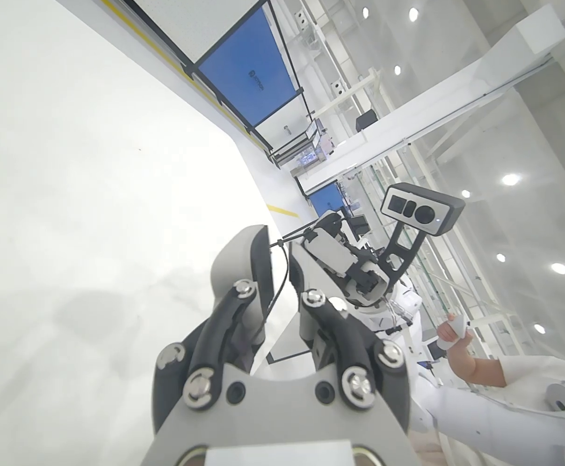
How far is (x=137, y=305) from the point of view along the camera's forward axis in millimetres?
203

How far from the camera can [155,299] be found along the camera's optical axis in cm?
22.1

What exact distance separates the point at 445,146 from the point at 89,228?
5143mm

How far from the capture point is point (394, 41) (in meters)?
3.778

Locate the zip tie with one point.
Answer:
(286, 270)

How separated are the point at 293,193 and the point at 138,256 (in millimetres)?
4174

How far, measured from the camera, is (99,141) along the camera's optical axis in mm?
256

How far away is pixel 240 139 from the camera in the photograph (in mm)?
2890

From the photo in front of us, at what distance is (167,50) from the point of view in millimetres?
2173

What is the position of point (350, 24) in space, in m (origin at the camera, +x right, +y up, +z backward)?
(1.335, 4.141, -4.344)

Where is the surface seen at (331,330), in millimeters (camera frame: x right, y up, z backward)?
(19, -37, -78)

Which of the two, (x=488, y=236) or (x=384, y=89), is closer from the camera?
(x=488, y=236)

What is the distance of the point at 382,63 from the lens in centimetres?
418.2

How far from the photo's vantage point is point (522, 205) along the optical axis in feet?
9.945

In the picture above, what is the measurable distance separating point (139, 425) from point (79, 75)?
1.320 ft

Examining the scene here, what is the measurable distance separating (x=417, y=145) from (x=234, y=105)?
3680 millimetres

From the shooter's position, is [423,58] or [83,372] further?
[423,58]

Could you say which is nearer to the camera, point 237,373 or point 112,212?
point 237,373
